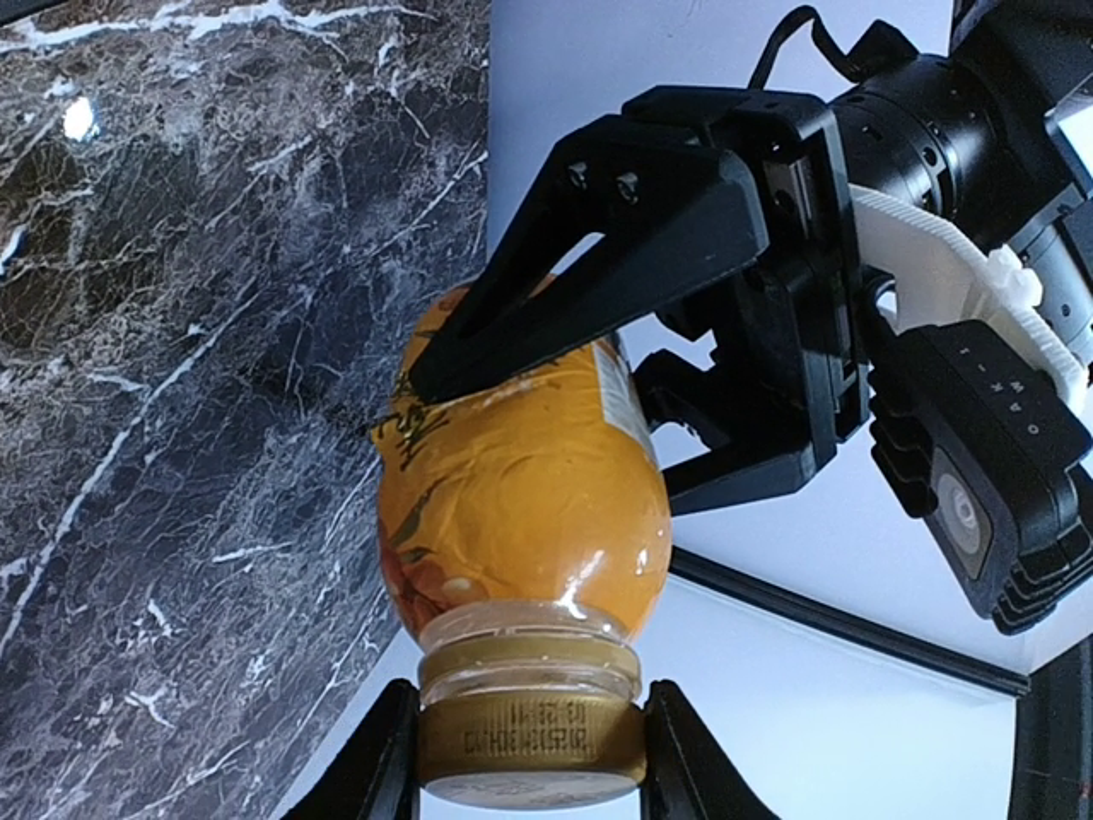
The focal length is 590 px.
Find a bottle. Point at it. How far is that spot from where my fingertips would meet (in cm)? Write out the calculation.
Where the fingertips would meet: at (532, 708), depth: about 9.4 cm
Bottle: at (525, 521), depth: about 9.5 cm
Ahead = object depth - fingertip depth = 9.5 - 9.4 = 0.1 cm
Right of the fingertips: about -0.1 cm
Down from the fingertips: about -3.4 cm
Distance = sqrt(ahead^2 + right^2 + down^2) = sqrt(0.1^2 + (-0.1)^2 + (-3.4)^2) = 3.4 cm
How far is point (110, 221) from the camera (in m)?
0.196
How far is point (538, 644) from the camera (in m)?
0.084
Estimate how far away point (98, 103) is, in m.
0.166
